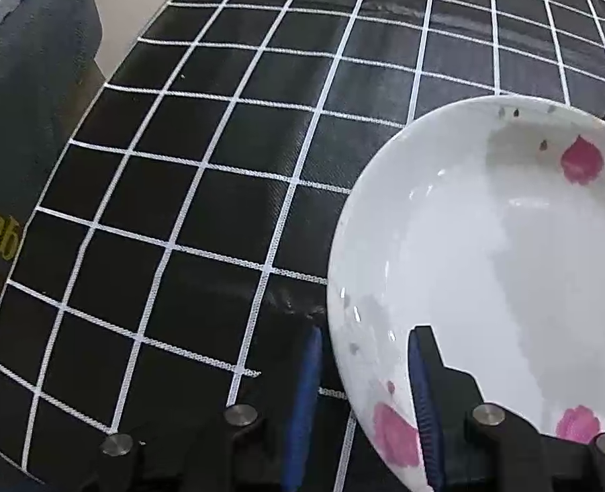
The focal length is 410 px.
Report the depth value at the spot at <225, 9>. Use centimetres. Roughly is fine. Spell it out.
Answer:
Twenty-seven centimetres
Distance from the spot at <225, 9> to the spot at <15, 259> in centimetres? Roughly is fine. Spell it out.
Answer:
Twenty-two centimetres
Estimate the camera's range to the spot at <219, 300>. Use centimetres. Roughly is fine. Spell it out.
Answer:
Eighteen centimetres
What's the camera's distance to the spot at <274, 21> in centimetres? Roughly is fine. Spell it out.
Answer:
Twenty-five centimetres
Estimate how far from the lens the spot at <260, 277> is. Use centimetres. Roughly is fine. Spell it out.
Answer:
Eighteen centimetres
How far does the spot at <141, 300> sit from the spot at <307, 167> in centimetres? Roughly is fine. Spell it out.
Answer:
Ten centimetres
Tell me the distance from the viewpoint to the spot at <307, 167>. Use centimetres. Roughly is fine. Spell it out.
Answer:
Twenty centimetres
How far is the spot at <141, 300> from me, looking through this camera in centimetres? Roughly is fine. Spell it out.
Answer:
Eighteen centimetres
